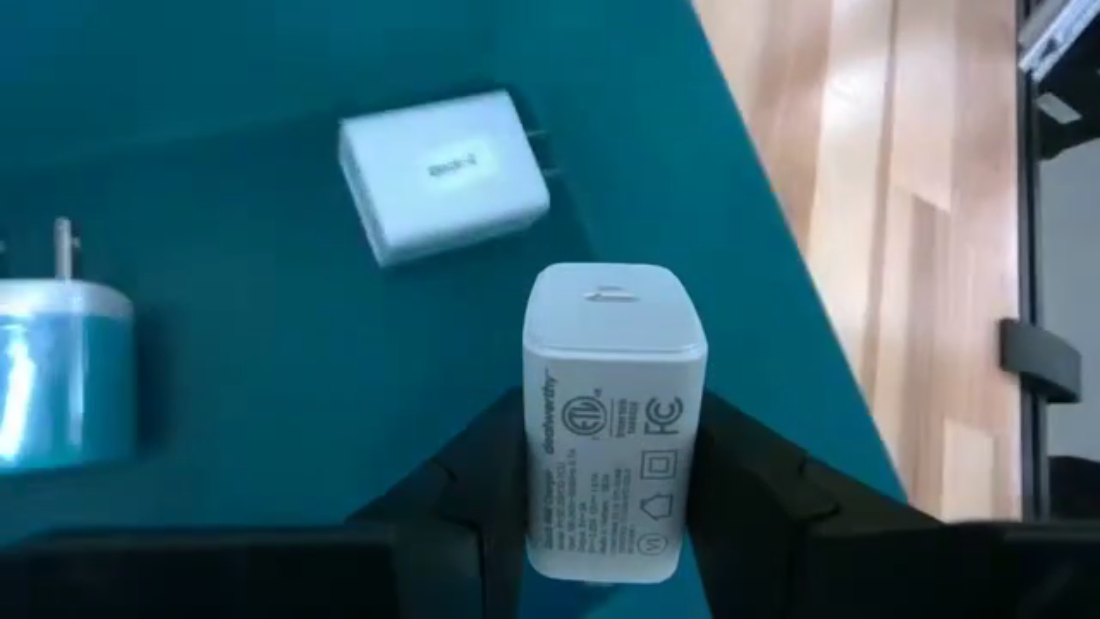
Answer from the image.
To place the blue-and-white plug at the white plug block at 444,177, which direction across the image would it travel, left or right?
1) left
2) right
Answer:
2
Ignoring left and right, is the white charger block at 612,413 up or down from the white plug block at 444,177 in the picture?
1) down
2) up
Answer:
1
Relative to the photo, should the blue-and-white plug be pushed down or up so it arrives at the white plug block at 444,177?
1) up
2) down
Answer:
1
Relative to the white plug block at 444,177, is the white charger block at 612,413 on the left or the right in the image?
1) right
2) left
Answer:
1
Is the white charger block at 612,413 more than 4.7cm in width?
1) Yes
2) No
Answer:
2
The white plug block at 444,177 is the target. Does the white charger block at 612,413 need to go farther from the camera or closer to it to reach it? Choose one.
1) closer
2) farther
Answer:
2
